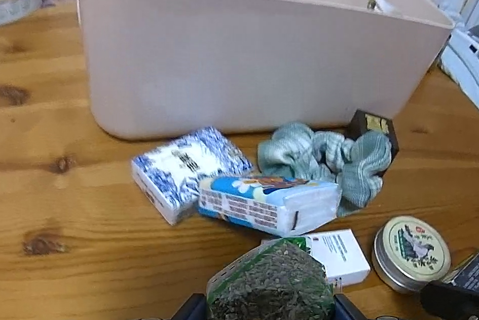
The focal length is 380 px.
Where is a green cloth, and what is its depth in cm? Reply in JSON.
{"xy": [300, 153], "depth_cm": 25.8}
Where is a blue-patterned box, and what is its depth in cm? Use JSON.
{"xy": [168, 173], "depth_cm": 21.7}
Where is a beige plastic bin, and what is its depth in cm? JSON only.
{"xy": [227, 31], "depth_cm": 19.6}
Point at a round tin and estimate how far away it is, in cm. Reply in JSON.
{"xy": [410, 254], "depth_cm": 22.4}
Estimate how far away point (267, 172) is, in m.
0.26
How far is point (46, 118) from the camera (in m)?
0.25
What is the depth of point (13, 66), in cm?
28.3
